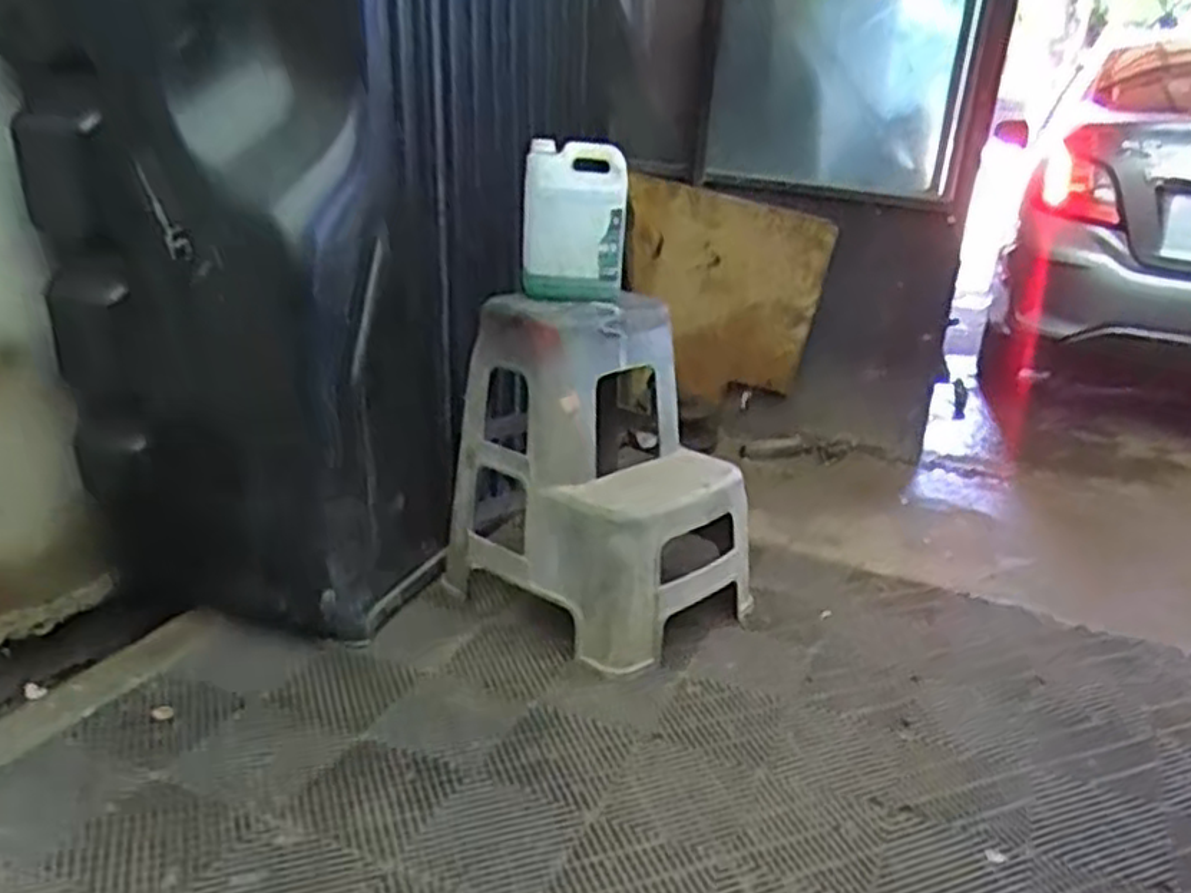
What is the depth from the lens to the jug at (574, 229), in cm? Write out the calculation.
Edge pixels: (578, 140), (571, 301)
Real size parallel to the image plane: about 31.2 cm
Apparent size = sqrt((578 - 571)^2 + (301 - 140)^2) = 161 px
Focal length: about 940 px
Depth = focal length * real size / apparent size = 940 * 31.2 / 161 = 182.2 cm
